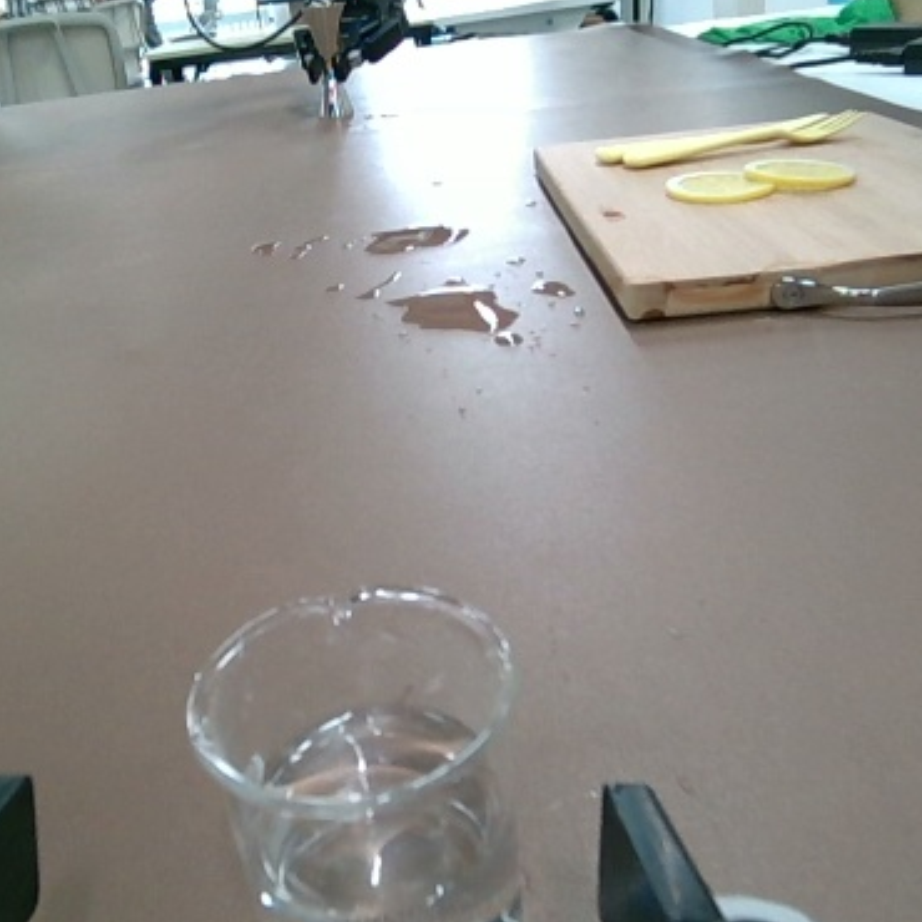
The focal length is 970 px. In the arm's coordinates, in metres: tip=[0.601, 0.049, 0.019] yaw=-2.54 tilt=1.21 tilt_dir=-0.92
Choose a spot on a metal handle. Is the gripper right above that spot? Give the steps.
Metal handle: at (796, 290)
Spot straight below the gripper: (327, 804)
Error right in the image ~ 0.181 m
Error up in the image ~ 0.266 m
Image right, in the arm's axes = (cos(yaw), sin(yaw)) = (cos(-2.54), sin(-2.54)) = (-0.824, -0.566)
Image up, in the arm's axes = (-sin(yaw), cos(yaw)) = (0.566, -0.824)
Move = error right * image right + error up * image up = 0.181 * (-0.824, -0.566) + 0.266 * (0.566, -0.824) = (0.001, -0.322) m
Target = tip + move = (0.601, 0.049) + (0.001, -0.322) = (0.602, -0.273) m
Length of the move = sqrt(0.001**2 + (-0.322)**2) = 0.322 m
Lined up (within 0.02 m)? 0.322 >= 0.02, so no
